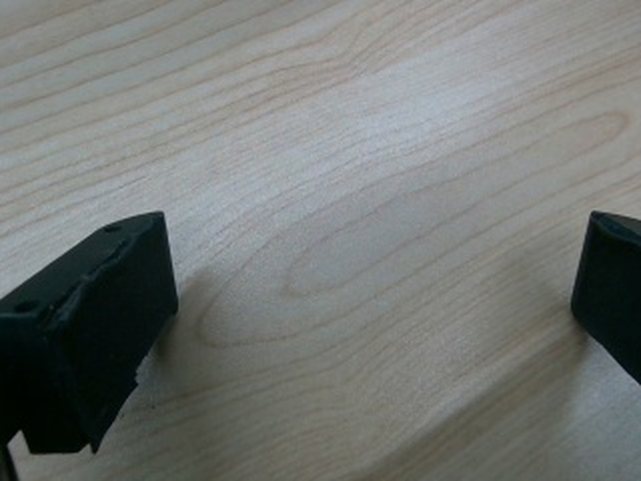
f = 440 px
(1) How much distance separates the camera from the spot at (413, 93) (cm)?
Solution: roughly 13.7 cm
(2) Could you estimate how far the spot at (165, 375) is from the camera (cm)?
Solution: roughly 10.9 cm
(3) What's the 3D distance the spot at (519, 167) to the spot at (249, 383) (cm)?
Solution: roughly 9.7 cm
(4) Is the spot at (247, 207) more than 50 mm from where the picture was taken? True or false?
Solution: true
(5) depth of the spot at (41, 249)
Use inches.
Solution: roughly 4.8 in
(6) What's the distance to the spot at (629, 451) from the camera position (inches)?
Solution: roughly 3.9 in
